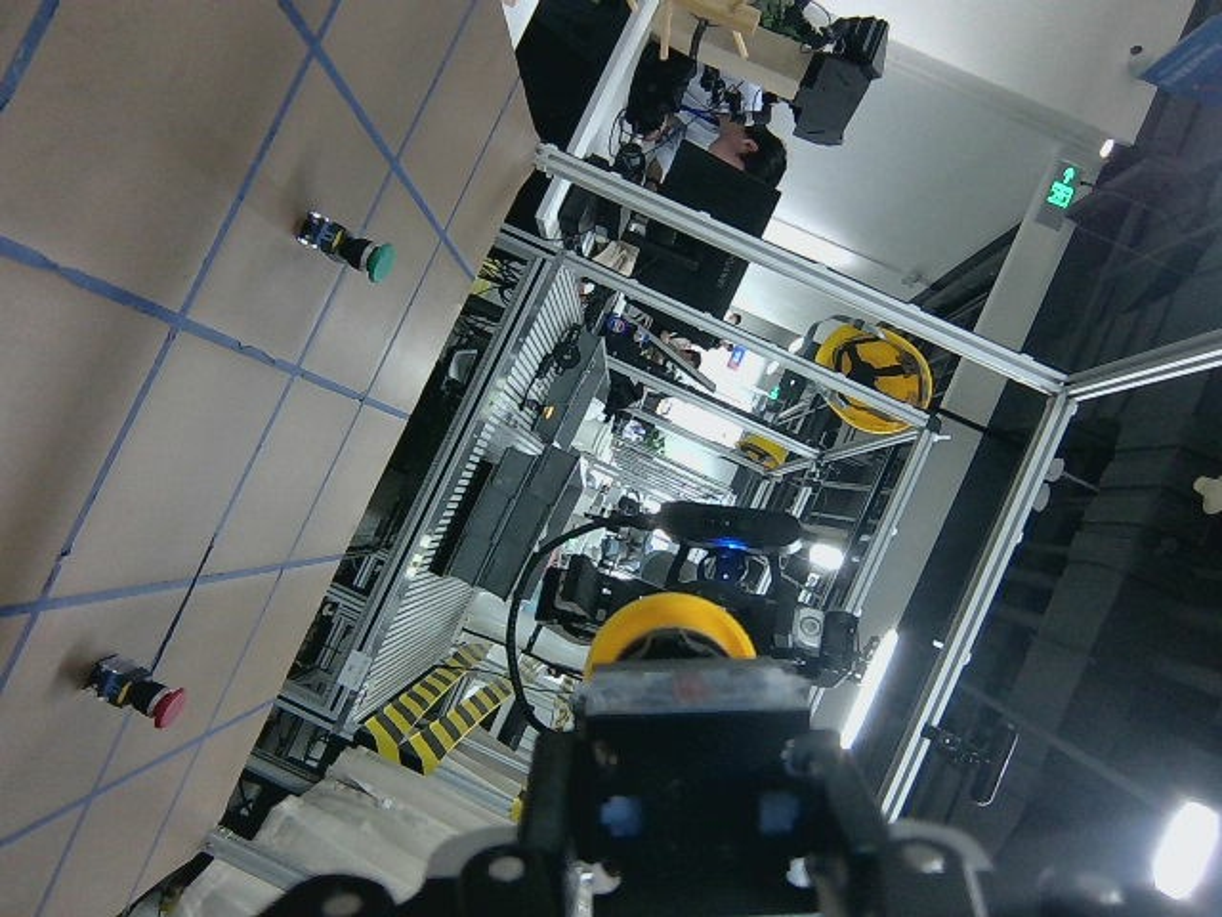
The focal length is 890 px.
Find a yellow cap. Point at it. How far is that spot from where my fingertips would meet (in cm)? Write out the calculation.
Where the fingertips would meet: pixel (684, 779), depth ~ 16.0 cm
Yellow cap: pixel (669, 610), depth ~ 19.6 cm
Ahead = object depth - fingertip depth = 19.6 - 16.0 = 3.6 cm
Right of the fingertips ~ -0.1 cm
Down from the fingertips ~ -2.5 cm
Distance = sqrt(ahead**2 + right**2 + down**2) = sqrt(3.6**2 + (-0.1)**2 + (-2.5)**2) = 4.4 cm
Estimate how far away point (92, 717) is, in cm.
82.7
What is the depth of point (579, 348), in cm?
261.2
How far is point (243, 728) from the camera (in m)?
1.283
